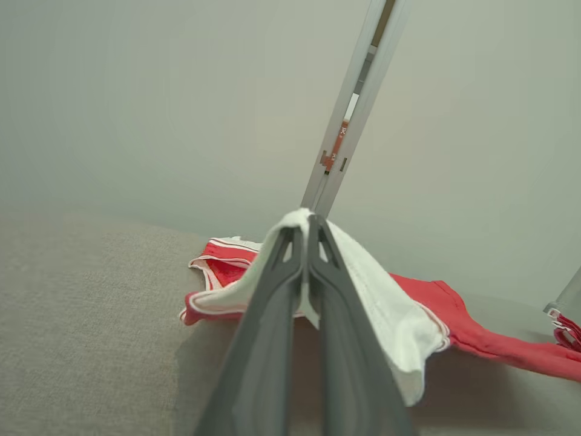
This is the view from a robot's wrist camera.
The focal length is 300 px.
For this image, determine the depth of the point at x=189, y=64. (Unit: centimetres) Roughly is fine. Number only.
60
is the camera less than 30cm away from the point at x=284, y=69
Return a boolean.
False
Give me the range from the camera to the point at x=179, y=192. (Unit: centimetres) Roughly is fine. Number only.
71
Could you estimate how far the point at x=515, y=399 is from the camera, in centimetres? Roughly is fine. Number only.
32
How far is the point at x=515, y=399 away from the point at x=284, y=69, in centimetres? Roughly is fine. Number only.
66
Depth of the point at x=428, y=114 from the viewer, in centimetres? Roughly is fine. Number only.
69
